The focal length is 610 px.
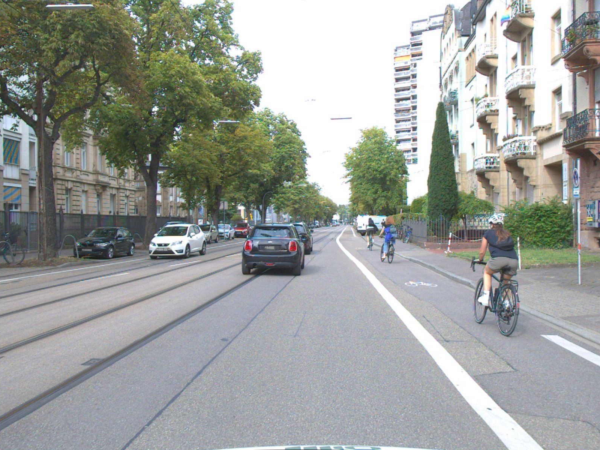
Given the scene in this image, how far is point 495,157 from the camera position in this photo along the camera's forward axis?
1534 inches

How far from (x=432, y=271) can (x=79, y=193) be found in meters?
37.3

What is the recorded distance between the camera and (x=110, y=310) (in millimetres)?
10337

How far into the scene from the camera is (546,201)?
87.2 ft

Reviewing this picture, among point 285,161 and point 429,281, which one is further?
point 285,161

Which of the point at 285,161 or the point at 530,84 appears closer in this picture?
the point at 530,84

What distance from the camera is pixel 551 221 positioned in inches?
1033

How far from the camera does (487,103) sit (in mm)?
39060

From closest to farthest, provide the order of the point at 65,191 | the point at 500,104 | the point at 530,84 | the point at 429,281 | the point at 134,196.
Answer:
1. the point at 429,281
2. the point at 530,84
3. the point at 500,104
4. the point at 65,191
5. the point at 134,196

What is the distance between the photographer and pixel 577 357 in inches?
287

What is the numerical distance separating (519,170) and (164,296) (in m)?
26.5

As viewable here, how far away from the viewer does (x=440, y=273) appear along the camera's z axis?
738 inches

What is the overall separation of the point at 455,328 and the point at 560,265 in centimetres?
995

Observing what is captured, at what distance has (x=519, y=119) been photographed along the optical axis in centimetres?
3428

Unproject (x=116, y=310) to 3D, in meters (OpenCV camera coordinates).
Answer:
(-3.13, 1.39, 10.32)

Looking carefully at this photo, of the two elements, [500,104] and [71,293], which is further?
[500,104]

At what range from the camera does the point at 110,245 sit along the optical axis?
93.5ft

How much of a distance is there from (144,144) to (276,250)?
19256 millimetres

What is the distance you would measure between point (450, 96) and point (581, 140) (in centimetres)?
3073

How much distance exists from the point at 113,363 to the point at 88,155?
4828cm

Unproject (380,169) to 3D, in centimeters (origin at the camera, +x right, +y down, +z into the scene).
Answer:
(1053, -689, 7892)

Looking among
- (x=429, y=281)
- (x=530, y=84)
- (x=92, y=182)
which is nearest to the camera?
(x=429, y=281)

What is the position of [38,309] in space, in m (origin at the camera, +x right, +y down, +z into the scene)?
(-4.50, 1.39, 10.42)
